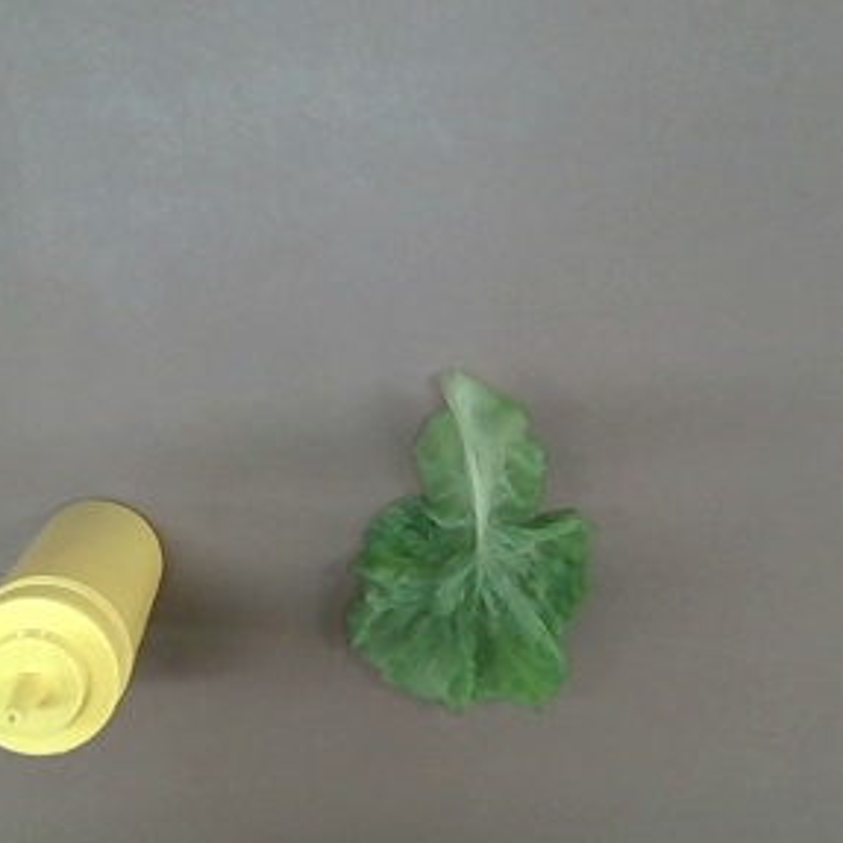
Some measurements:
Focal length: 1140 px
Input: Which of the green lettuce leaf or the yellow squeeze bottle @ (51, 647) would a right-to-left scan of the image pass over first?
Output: The green lettuce leaf
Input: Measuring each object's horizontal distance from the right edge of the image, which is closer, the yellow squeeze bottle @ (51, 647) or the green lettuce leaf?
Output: The green lettuce leaf
